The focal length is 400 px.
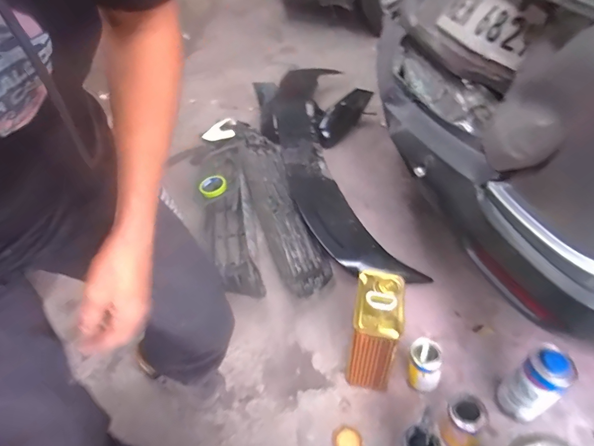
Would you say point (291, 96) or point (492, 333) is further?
point (291, 96)

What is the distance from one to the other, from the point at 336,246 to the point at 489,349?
1.550ft

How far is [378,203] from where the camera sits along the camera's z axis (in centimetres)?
150.9

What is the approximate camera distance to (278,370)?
40.16 inches

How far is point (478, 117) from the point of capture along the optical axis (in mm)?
1022

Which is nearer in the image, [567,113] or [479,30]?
[567,113]

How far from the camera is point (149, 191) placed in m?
0.433

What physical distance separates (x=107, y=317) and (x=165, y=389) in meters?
0.681

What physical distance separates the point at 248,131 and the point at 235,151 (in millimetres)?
142

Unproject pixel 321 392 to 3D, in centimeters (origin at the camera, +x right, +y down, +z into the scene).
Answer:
(5.7, 41.2, 98.3)

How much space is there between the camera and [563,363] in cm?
80.1

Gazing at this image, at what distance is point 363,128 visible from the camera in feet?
5.828

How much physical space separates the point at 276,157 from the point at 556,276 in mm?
1083

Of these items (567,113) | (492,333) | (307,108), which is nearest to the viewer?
(567,113)

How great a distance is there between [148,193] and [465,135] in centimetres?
68.3

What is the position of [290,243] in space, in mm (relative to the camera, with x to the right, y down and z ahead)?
(-23, 66, 1280)

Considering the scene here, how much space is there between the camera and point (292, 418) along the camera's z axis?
0.953m

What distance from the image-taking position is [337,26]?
97.59 inches

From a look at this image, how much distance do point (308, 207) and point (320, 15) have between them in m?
1.763

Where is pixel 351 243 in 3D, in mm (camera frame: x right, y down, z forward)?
(159, 59, 1195)

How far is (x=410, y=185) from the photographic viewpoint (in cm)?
148.3

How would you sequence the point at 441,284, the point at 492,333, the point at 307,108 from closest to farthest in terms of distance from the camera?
the point at 492,333 → the point at 441,284 → the point at 307,108
